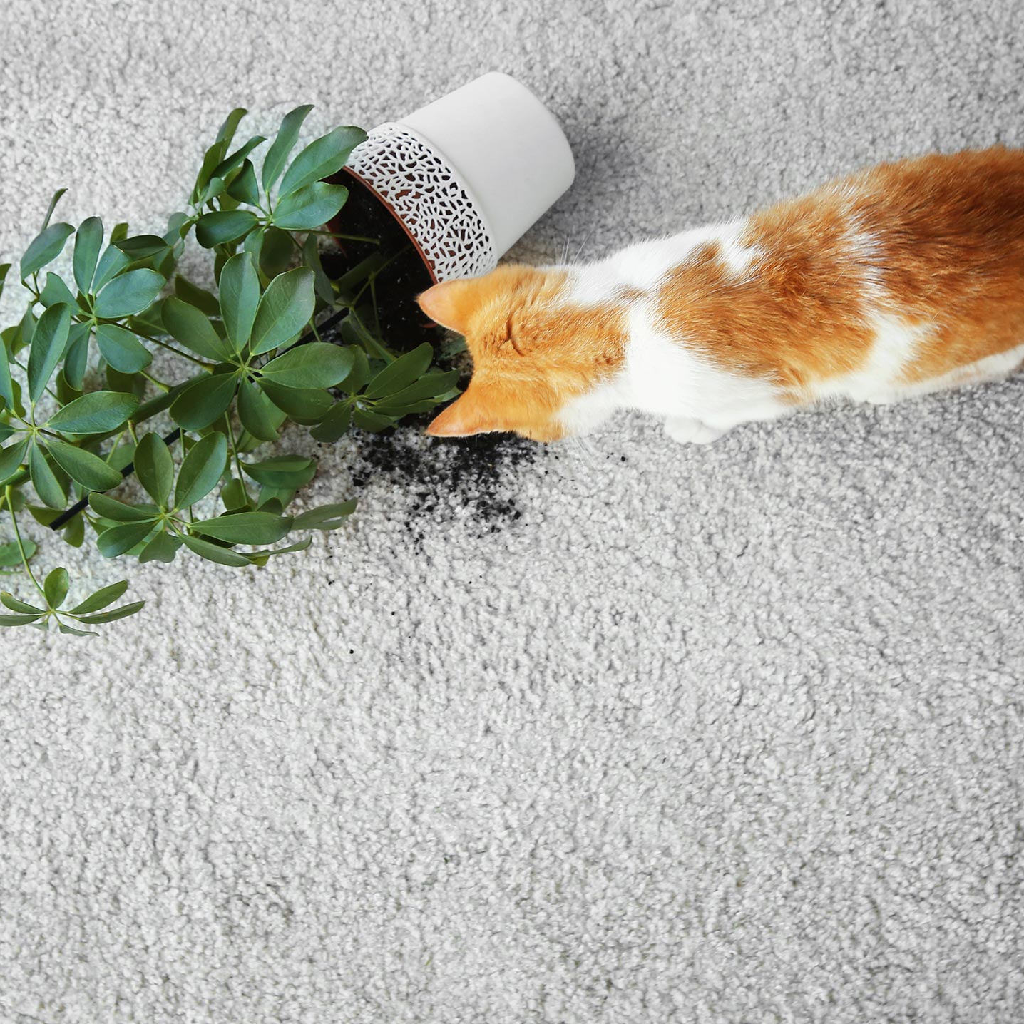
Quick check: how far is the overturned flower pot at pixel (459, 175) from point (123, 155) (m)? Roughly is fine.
0.27 meters
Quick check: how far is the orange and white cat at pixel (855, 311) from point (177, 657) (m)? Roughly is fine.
0.48 meters
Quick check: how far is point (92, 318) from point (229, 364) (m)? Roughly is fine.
0.08 meters
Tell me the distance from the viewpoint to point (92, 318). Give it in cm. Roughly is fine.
63 centimeters
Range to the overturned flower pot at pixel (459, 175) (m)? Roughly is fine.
0.72 meters
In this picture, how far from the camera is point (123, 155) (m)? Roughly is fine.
0.83 meters
